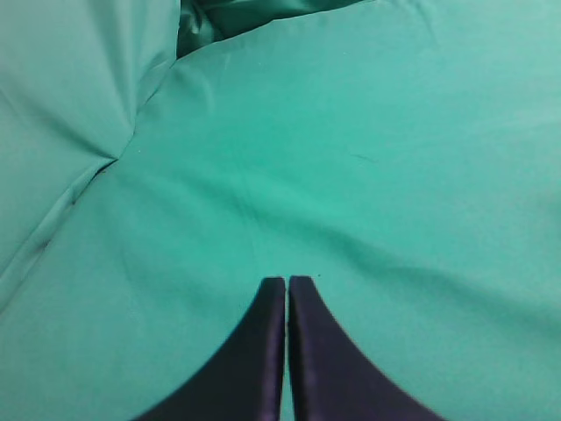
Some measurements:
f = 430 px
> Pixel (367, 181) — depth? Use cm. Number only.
33.5
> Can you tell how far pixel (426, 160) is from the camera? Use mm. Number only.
335
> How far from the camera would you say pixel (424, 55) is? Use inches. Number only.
17.3
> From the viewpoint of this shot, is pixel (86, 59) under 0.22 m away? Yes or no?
no
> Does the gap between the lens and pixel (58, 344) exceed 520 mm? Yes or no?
no
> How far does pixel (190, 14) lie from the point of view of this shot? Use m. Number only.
0.627
